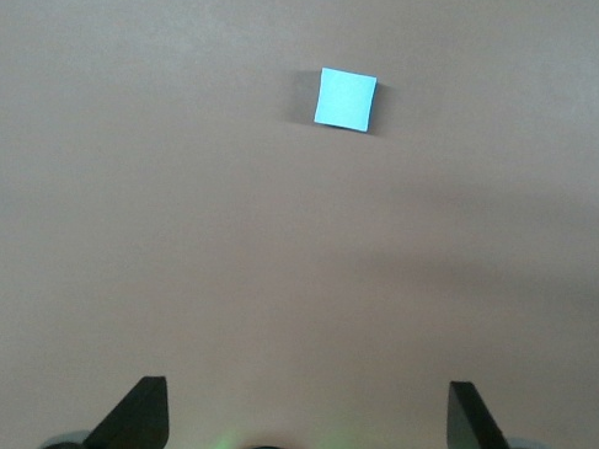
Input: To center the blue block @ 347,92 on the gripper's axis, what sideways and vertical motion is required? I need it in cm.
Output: right by 2.0 centimetres, up by 17.9 centimetres
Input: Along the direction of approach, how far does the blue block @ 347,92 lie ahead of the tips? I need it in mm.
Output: ~378 millimetres
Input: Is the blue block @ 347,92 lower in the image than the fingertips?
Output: no
